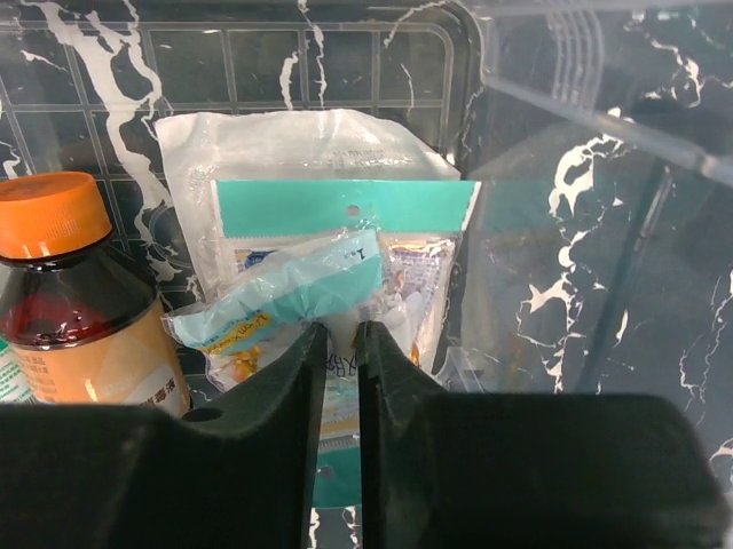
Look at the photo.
How much more forward travel do the fingers need to be level with the lid near <52, 212>, in mm? Roughly is fine. Digits only.
7
Looking at the image, is the lid near <52, 212> situated on the gripper's left or right?
left
Give the horizontal offset in the image from the fingertips to the orange-capped bottle near <80, 305>. Use mm. Roughly is fine. Digits only. Positive means left.
+72
i need the depth for the orange-capped bottle near <80, 305>
Use mm. Roughly is fine. Digits only.
125
